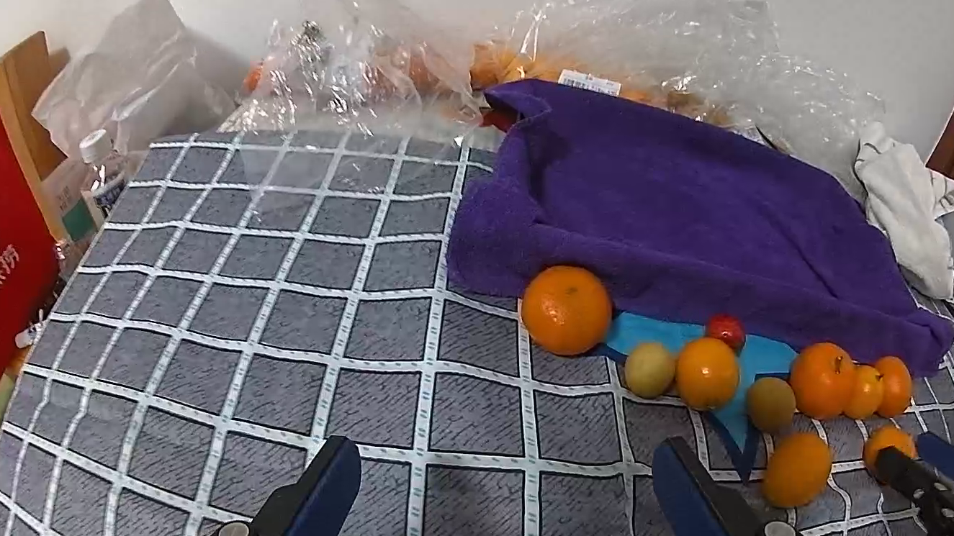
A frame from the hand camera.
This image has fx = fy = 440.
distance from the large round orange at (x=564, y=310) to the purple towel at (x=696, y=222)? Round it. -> The distance of the large round orange at (x=564, y=310) from the purple towel at (x=696, y=222) is about 16 cm.
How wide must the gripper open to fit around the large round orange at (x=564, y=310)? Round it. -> A gripper closing on the large round orange at (x=564, y=310) needs an opening of about 4 cm.
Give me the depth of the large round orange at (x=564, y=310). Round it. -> From where the picture was taken, the large round orange at (x=564, y=310) is about 19 cm away.
